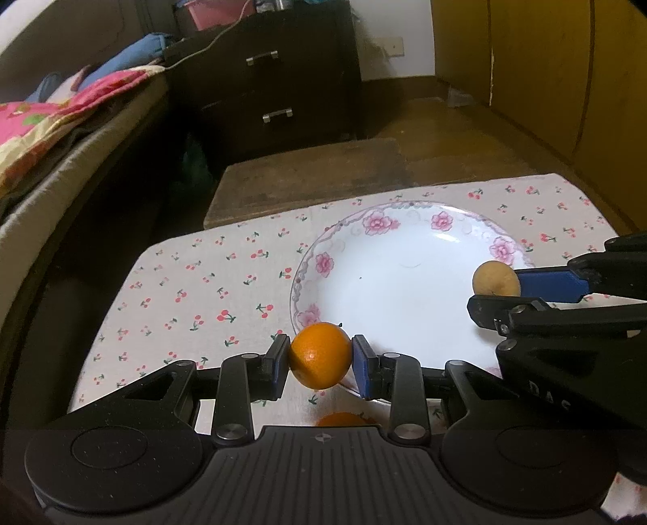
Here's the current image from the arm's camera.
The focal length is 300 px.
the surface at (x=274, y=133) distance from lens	88 cm.
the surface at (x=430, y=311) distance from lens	22 cm.
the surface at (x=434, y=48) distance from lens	101 cm.
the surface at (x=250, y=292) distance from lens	27 cm.
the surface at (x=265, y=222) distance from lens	34 cm.
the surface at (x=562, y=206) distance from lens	26 cm.
